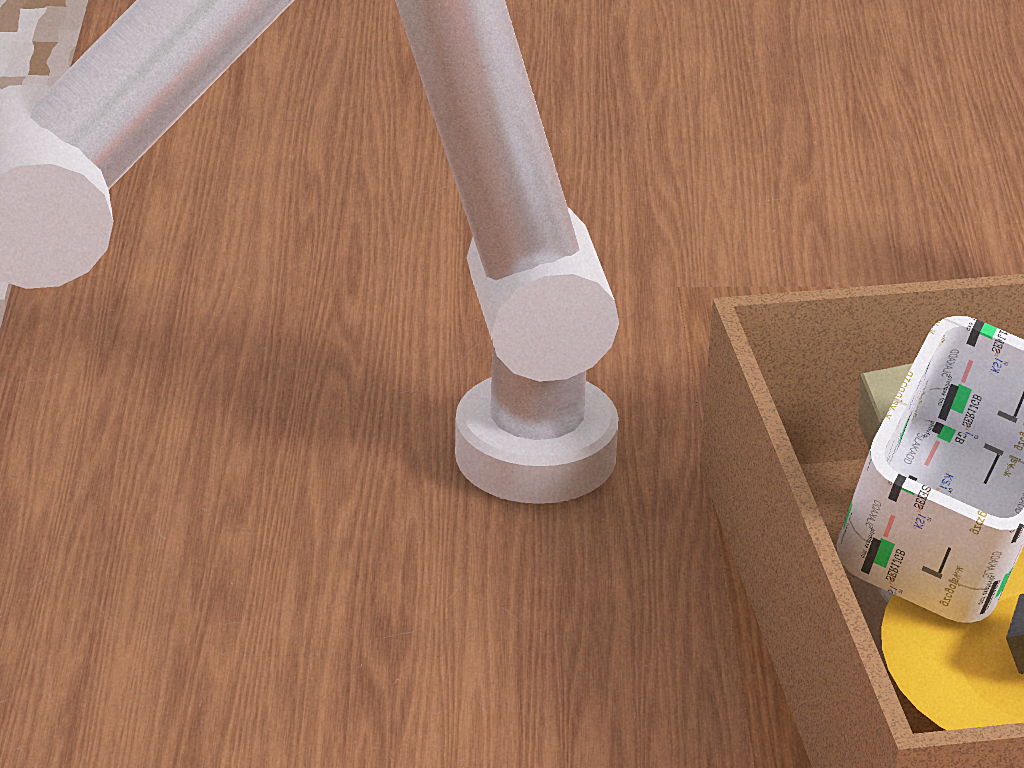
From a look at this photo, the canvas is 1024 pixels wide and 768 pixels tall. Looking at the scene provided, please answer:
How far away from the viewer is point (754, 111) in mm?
2099

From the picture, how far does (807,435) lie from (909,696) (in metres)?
0.273

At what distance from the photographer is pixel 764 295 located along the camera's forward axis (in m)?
1.690

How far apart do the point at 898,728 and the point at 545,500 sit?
0.373 meters

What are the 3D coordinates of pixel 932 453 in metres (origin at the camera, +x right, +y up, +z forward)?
(0.228, -0.038, 1.612)

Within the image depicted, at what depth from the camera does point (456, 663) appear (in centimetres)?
160.8

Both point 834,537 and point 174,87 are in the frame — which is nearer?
point 174,87

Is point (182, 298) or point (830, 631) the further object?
point (182, 298)

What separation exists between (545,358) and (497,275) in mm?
55

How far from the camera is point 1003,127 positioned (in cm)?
208.9

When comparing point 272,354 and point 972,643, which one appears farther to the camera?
point 272,354

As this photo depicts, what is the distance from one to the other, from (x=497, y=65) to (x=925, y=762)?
17.23 inches

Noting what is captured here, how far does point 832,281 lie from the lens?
1923mm

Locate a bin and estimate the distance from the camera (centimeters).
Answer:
(954, 455), 161.3 centimeters

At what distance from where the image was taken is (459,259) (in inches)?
76.12

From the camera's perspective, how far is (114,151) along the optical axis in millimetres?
1472

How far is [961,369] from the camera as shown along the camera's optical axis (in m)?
1.589

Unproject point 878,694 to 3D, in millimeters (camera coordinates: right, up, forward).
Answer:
(174, -147, 1414)
